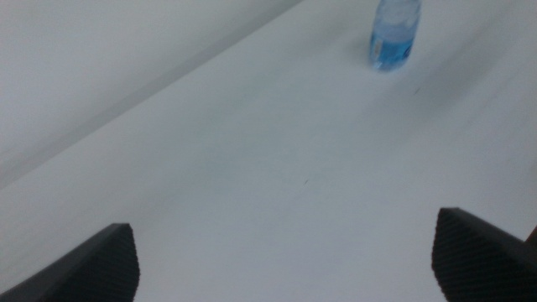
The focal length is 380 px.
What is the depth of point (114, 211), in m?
0.503
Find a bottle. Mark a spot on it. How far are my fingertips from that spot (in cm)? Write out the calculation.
Where the fingertips would meet: pixel (284, 244), depth: about 11.9 cm
Bottle: pixel (394, 34), depth: about 56.4 cm
Forward = object depth - fingertip depth = 56.4 - 11.9 = 44.5 cm
Right of the fingertips: about 17.7 cm
Down from the fingertips: about -20.4 cm
Distance = sqrt(forward^2 + right^2 + down^2) = sqrt(44.5^2 + 17.7^2 + (-20.4)^2) = 52.1 cm
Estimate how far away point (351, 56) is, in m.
0.633
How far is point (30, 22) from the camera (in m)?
0.483
